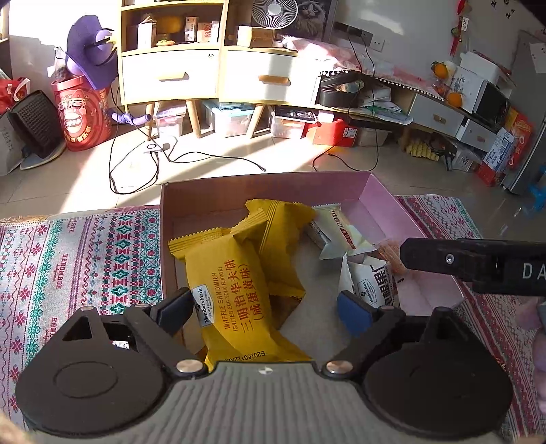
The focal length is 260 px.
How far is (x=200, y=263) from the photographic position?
15.0 cm

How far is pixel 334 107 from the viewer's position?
96.9 centimetres

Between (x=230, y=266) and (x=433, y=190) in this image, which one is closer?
(x=230, y=266)

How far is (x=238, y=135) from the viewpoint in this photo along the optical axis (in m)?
1.060

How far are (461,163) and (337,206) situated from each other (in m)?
1.663

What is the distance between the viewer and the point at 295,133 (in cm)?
109.2

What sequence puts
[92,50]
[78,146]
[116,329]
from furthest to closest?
[78,146], [92,50], [116,329]

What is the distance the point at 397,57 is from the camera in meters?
1.029

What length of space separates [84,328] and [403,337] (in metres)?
0.121

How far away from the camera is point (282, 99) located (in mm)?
927

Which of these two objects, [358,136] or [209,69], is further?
[358,136]

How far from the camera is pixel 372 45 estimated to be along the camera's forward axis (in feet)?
3.233

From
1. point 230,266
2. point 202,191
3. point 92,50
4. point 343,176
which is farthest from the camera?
point 92,50

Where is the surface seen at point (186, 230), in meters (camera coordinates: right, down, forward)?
(-0.078, -0.004, 0.246)

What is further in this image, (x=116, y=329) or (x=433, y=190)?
(x=433, y=190)

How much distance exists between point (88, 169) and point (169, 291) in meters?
0.929

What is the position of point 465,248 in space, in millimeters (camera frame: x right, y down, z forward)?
(95, 7, 93)

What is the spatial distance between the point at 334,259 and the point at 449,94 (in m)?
1.596

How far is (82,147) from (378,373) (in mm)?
1239

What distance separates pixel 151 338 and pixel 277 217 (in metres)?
0.152

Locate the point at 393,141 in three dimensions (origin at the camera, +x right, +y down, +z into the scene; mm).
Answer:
(741, -533, 1268)

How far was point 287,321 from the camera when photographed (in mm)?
198

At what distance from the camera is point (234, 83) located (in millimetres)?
836
